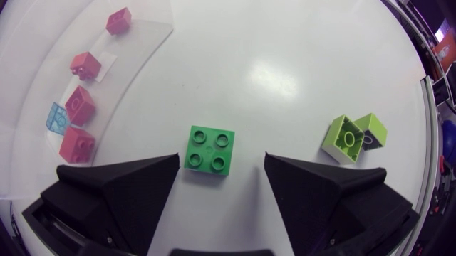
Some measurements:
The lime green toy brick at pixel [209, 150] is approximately 3.1 centimetres in width.
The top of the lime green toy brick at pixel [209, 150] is 2.3 centimetres above the table.
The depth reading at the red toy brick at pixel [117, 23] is 9.1 centimetres.
